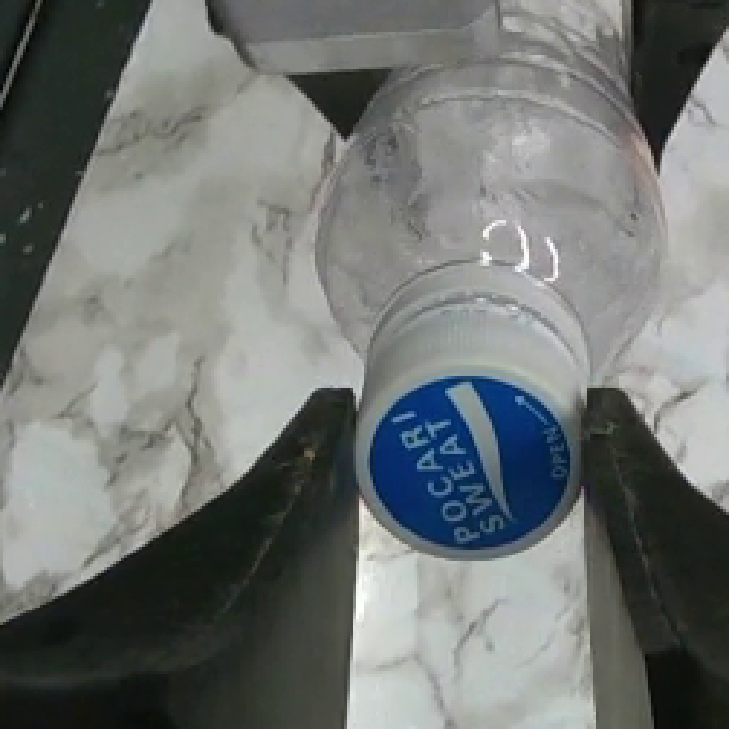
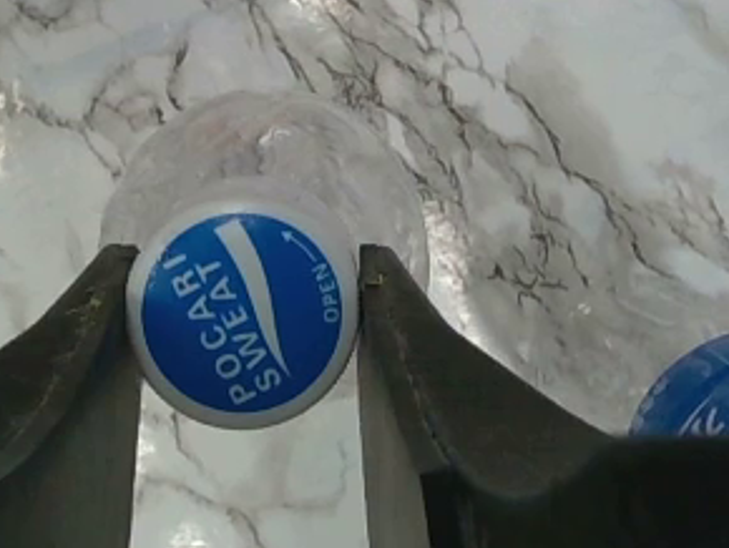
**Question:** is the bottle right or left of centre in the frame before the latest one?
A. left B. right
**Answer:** B

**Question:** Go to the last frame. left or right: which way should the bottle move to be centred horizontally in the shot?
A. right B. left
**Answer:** A

